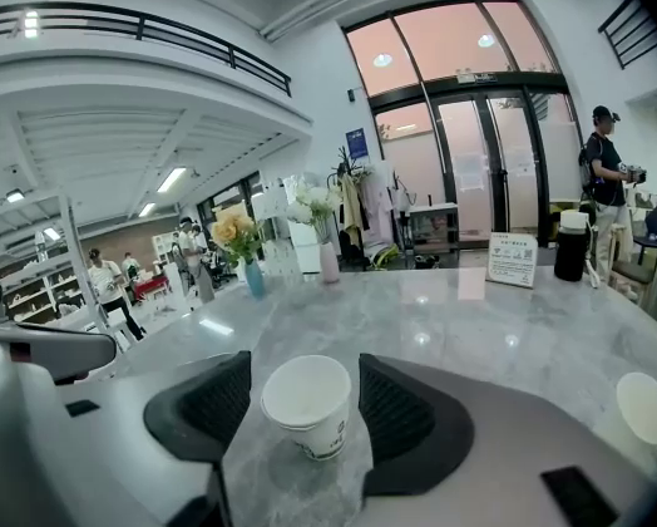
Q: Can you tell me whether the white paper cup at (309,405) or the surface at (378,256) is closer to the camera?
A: The white paper cup at (309,405).
